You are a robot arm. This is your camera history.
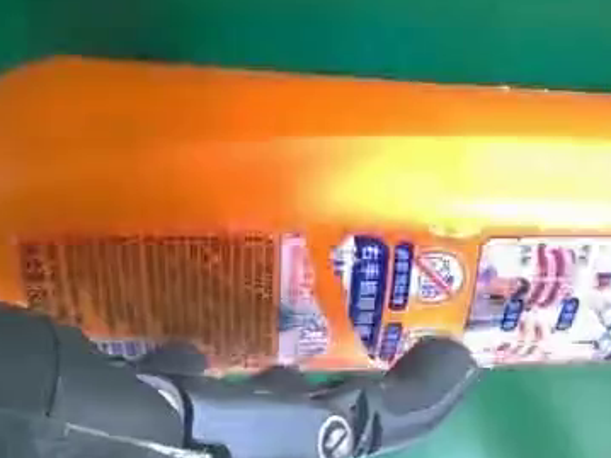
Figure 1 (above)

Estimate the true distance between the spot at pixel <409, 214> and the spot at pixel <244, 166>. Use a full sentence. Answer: The Euclidean distance from the spot at pixel <409, 214> to the spot at pixel <244, 166> measures 42 millimetres.
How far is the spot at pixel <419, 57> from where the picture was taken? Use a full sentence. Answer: The distance between the lens and the spot at pixel <419, 57> is 223 millimetres.
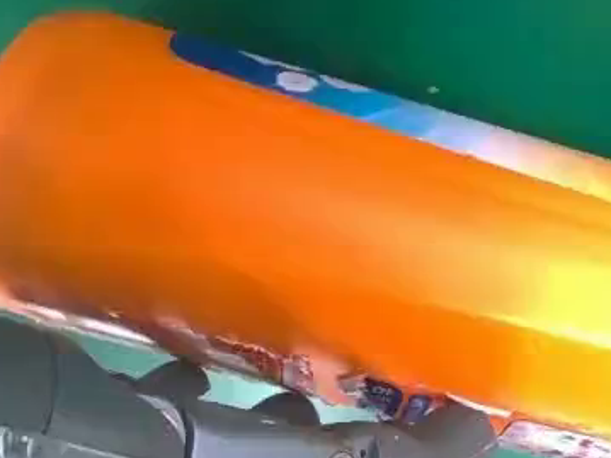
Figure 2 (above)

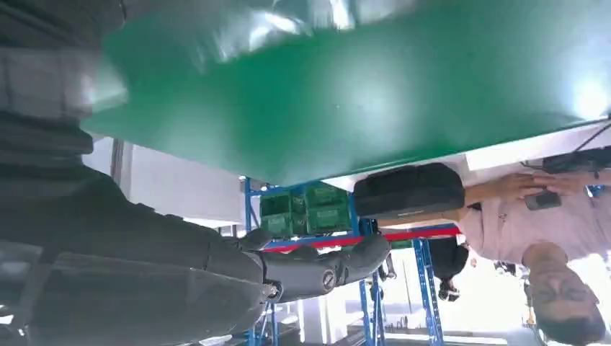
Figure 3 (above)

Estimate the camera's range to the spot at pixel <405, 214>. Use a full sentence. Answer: The estimated depth of the spot at pixel <405, 214> from the camera is 841 millimetres.
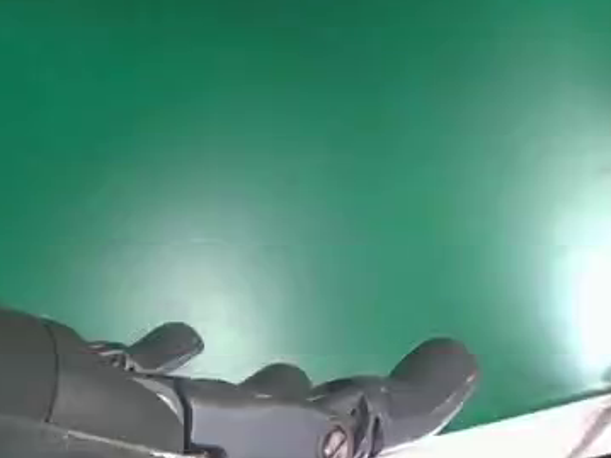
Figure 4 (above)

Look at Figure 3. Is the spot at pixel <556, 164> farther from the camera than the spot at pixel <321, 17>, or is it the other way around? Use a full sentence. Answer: Of the spot at pixel <556, 164> and the spot at pixel <321, 17>, the one farther from the camera is the spot at pixel <556, 164>.
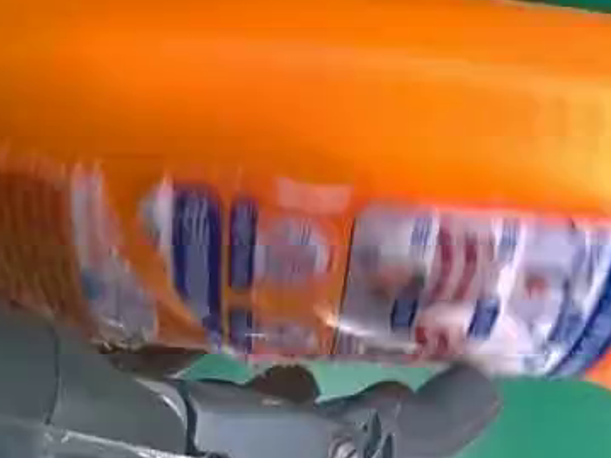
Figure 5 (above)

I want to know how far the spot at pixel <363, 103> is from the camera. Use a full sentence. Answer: Seen from the camera, the spot at pixel <363, 103> lies at a depth of 128 millimetres.
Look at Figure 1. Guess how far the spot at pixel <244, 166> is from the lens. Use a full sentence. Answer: The distance from the camera to the spot at pixel <244, 166> is 171 millimetres.
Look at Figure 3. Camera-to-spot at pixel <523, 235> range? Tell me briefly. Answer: The depth of the spot at pixel <523, 235> is 989 millimetres.
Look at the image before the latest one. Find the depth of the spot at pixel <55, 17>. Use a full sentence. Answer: The depth at the spot at pixel <55, 17> is 279 millimetres.
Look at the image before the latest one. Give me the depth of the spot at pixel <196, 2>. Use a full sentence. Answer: The range from the camera to the spot at pixel <196, 2> is 284 millimetres.
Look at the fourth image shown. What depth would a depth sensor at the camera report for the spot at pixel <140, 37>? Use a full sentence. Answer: Measured from the camera, the spot at pixel <140, 37> is 293 millimetres away.
